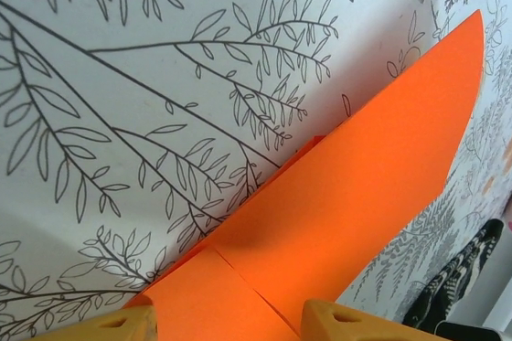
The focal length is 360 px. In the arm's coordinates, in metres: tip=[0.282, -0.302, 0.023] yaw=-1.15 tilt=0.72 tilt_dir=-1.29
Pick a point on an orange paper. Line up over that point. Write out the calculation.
Orange paper: pixel (210, 314)
Spot straight below the gripper: (204, 297)
Error right in the image: about 0.002 m
Error up in the image: about -0.008 m
Image right, in the arm's axes = (cos(yaw), sin(yaw)) = (cos(-1.15), sin(-1.15)) = (0.408, -0.913)
Image up, in the arm's axes = (-sin(yaw), cos(yaw)) = (0.913, 0.408)
Move = error right * image right + error up * image up = 0.002 * (0.408, -0.913) + (-0.008) * (0.913, 0.408) = (-0.006, -0.005) m
New position = tip + move = (0.282, -0.302) + (-0.006, -0.005) = (0.276, -0.307) m
Distance to move = sqrt((-0.006)^2 + (-0.005)^2) = 0.008 m
Already lined up (within 0.02 m)? 0.008 < 0.02, so yes
